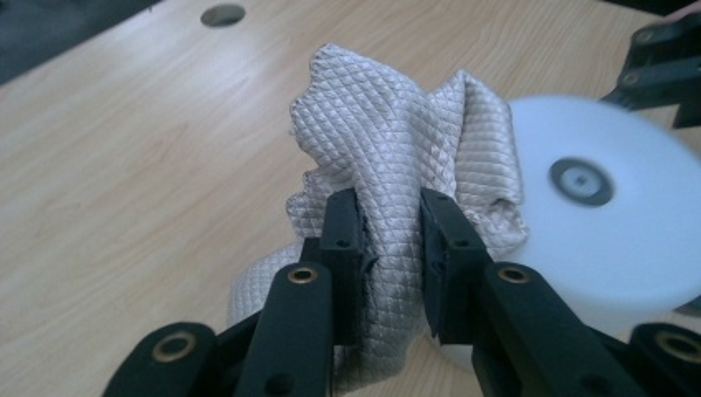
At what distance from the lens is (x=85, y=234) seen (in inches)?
9.68

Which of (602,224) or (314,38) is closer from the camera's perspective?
(602,224)

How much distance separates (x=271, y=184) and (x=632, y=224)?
21.4 centimetres

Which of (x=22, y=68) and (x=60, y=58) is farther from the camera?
(x=22, y=68)

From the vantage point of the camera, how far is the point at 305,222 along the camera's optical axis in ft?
0.41

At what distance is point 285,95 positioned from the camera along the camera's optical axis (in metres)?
0.32

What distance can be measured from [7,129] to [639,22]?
60.4cm

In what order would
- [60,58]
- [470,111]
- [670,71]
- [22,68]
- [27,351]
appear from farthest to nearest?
[22,68] > [60,58] > [27,351] > [670,71] > [470,111]

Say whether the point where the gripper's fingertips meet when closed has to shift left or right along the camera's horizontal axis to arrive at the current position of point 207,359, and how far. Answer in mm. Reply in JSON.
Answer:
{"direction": "left", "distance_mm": 32}

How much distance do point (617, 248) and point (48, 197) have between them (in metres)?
0.34

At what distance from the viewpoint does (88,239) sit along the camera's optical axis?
244 millimetres

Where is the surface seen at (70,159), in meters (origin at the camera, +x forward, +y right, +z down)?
(0.284, -0.224, -0.031)

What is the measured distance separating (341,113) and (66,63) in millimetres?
397

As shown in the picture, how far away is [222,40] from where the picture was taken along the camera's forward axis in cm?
36.8

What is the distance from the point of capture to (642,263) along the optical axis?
0.10 meters

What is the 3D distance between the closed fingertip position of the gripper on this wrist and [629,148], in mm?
90

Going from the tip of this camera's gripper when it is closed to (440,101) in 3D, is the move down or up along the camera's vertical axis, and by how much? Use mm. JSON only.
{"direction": "up", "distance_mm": 37}

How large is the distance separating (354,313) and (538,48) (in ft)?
1.20

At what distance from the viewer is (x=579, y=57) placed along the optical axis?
336mm

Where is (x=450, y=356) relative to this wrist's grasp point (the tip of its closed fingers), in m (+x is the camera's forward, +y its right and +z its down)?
(0.082, 0.045, 0.079)

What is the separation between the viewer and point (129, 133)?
0.30m

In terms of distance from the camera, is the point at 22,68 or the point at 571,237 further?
the point at 22,68

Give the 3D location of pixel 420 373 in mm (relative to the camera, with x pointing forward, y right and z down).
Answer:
(192, 38, 94)

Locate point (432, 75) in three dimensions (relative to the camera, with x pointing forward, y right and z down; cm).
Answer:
(32.7, 7.4, -11.3)

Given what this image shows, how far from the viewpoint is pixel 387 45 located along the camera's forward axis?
0.35m

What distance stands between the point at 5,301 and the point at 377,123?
0.27 meters

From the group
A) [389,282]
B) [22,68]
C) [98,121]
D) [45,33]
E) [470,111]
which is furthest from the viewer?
[45,33]
